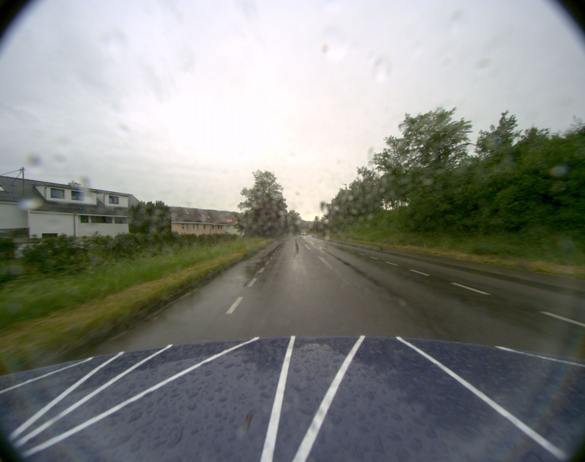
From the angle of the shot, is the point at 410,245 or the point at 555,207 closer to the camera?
the point at 555,207

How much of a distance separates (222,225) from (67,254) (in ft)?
195

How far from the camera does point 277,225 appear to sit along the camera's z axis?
35.9 m

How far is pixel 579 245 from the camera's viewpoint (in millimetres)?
6622

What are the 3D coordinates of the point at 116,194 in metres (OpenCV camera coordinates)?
(-25.22, -5.49, 29.19)

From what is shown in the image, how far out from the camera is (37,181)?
1008 inches

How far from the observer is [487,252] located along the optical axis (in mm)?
8923

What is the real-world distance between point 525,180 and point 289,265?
11192mm

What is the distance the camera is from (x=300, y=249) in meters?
17.9

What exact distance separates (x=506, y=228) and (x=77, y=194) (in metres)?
40.2

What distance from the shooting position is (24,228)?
71.3 ft

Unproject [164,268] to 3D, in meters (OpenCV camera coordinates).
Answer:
(-4.04, 1.08, 6.41)

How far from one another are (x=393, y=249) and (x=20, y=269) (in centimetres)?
1794

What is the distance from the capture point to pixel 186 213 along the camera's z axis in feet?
167

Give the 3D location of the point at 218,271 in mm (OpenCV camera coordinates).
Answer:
(-2843, 1450, 7742)

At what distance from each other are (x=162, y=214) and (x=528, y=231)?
32.2 m

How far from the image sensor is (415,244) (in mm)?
14332

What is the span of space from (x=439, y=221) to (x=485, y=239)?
3277 mm

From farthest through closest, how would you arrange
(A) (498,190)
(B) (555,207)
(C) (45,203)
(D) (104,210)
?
(D) (104,210) > (C) (45,203) > (A) (498,190) > (B) (555,207)

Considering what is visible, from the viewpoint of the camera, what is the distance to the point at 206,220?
174ft

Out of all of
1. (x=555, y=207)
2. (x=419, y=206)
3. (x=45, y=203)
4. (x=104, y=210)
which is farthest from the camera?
(x=104, y=210)

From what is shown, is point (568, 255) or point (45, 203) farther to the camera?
point (45, 203)

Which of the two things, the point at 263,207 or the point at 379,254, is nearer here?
the point at 379,254
